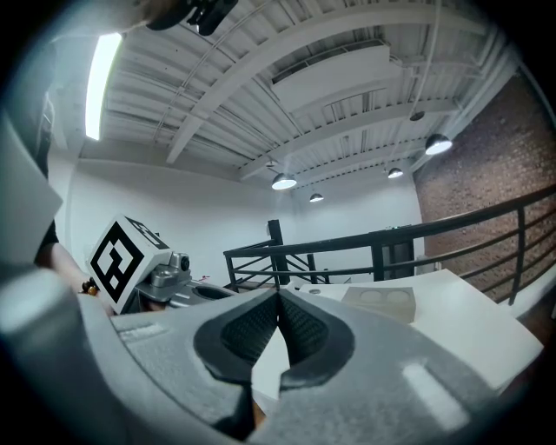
The distance from the camera to point (235, 269) is 1.37 meters.
Comparing the box near (380, 304) and point (257, 143), the smaller distance from the camera belongs to the box near (380, 304).
In camera coordinates, point (353, 233) has a depth of 4.88 meters.
Out of point (175, 163) and point (287, 229), the one further from the camera is point (287, 229).
The camera's distance to point (274, 211) is greater than its distance to point (195, 222) by 2.36 meters.
